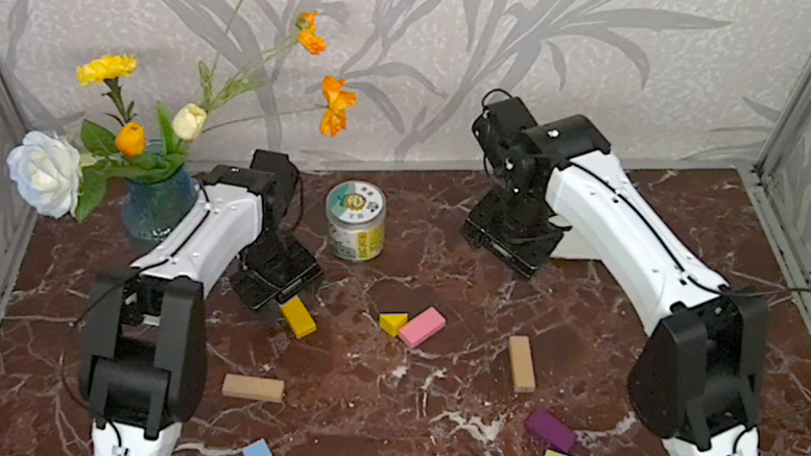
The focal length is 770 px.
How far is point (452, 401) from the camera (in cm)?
97.7
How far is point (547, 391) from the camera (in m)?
0.984
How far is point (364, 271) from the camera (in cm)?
112.3
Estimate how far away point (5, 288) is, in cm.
114.1
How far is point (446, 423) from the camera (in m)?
0.954
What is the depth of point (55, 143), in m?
0.767
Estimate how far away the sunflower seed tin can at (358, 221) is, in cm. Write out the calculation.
Edges: (358, 178), (358, 264)
Physical size ≈ 12.3 cm
Size in pixels = 264 - 178 = 86 px
Depth = focal length × physical size / size in pixels = 770 × 12.3 / 86 = 110.1 cm
